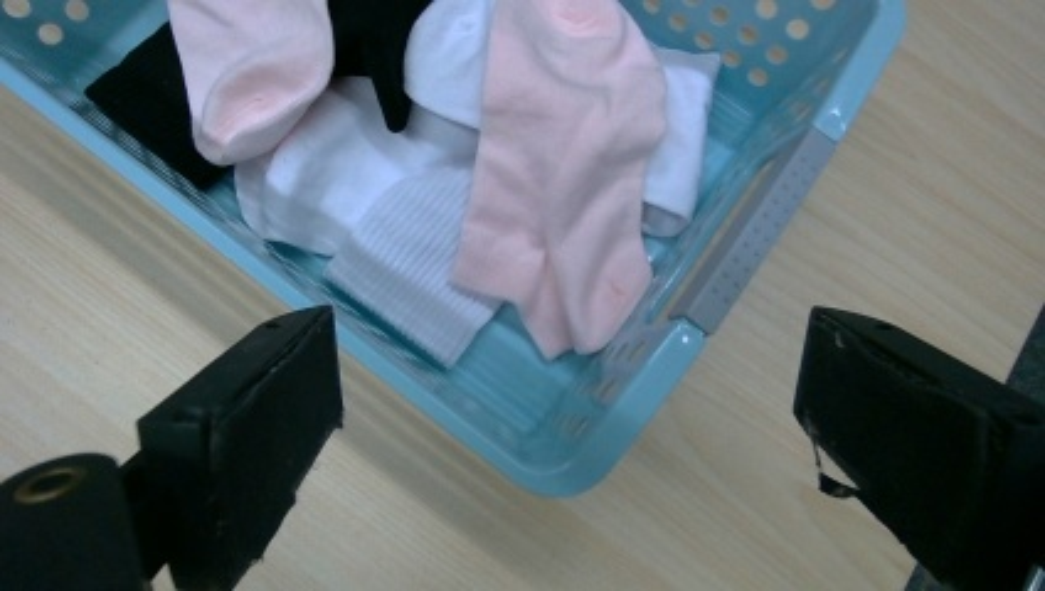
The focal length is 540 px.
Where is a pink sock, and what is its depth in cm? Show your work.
Pixel: (550, 254)
Opposite edges: (475, 162), (641, 187)
Size in pixels = √((641 - 475)² + (187 - 162)²) = 168 px
Real size ≈ 7.1 cm
Distance from the camera = focal length × real size / size in pixels = 540 × 7.1 / 168 = 22.8 cm
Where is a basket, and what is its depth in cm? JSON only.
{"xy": [797, 52], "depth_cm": 22.1}
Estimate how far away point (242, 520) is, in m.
0.065
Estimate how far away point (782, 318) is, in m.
0.246
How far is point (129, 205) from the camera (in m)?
0.238
